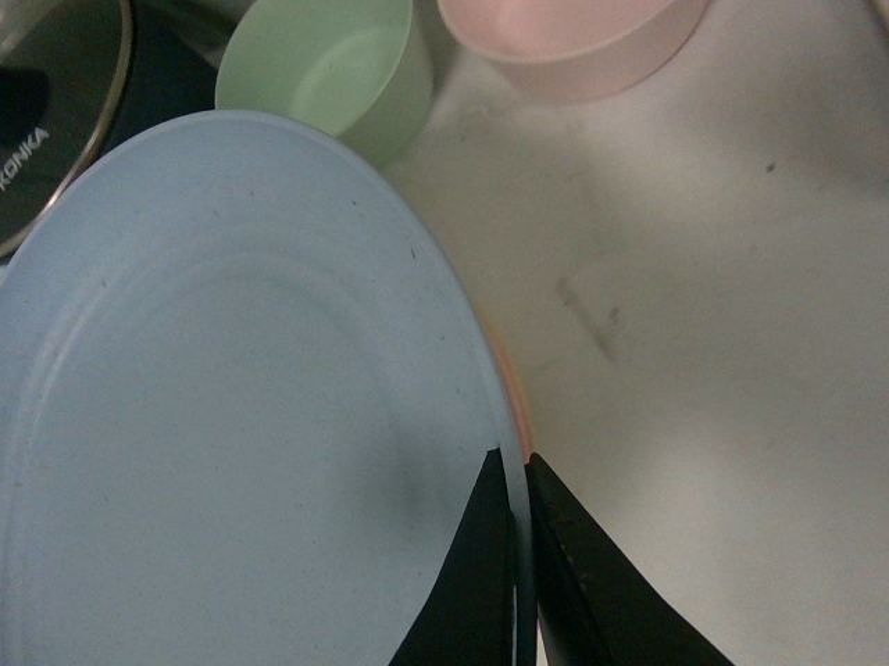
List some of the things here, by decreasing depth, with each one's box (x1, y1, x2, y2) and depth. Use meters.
- green cup: [215, 0, 432, 166], 0.291 m
- dark cooking pot: [0, 0, 215, 257], 0.260 m

